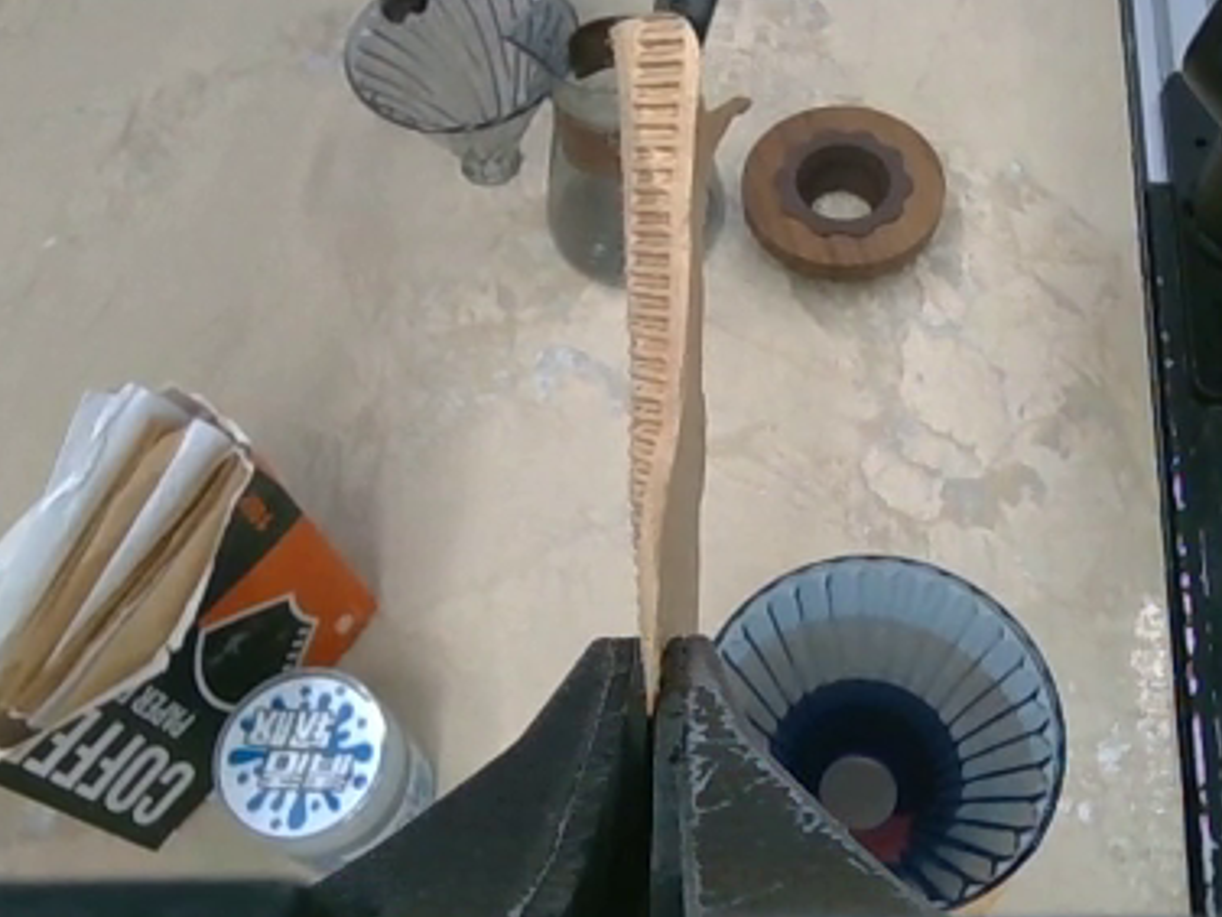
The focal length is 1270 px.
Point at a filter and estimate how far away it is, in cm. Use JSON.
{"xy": [888, 681], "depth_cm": 37.7}
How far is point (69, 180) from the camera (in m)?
0.674
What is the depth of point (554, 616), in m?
0.550
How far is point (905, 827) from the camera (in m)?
0.375
